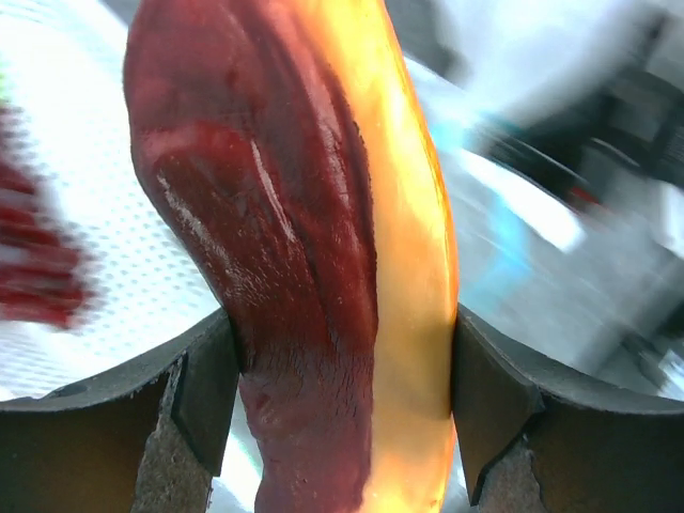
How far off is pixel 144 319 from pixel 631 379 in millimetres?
607

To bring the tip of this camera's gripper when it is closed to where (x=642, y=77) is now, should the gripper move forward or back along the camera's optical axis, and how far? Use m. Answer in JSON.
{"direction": "forward", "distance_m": 0.058}

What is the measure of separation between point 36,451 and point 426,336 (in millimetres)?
95

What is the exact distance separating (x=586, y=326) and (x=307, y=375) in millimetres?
534

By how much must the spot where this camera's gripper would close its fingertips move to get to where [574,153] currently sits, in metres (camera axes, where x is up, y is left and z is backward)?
(0.079, -0.133, -0.092)

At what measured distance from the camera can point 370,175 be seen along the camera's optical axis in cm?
10.8

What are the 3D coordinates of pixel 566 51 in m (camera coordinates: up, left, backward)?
(0.272, -0.288, -0.545)

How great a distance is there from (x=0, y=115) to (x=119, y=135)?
0.297 ft

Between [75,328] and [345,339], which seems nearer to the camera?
[345,339]

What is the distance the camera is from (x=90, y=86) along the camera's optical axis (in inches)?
14.81

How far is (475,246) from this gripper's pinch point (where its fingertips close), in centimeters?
39.0

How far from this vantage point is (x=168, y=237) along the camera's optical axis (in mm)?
390

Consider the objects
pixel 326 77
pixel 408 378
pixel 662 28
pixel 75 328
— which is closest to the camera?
pixel 326 77

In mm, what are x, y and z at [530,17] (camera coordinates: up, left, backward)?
(310, -235, -534)

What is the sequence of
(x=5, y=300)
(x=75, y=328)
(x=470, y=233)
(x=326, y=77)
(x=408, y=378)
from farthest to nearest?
1. (x=470, y=233)
2. (x=75, y=328)
3. (x=5, y=300)
4. (x=408, y=378)
5. (x=326, y=77)

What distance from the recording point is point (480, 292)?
0.501 m

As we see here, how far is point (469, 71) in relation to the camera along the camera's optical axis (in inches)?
19.04

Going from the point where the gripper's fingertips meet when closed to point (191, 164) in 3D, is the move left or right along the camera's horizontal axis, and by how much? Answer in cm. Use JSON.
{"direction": "left", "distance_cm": 4.1}

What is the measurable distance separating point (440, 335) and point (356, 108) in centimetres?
6.8

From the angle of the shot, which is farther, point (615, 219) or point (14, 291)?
point (615, 219)

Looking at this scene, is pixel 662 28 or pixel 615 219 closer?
pixel 662 28

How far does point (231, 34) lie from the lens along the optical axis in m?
0.103

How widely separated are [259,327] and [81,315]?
0.307 meters

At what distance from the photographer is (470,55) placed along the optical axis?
48.6 cm

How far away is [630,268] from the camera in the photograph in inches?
23.10

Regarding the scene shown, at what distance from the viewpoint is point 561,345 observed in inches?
20.96

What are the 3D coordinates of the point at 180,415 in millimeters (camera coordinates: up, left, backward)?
(-34, 36, -89)
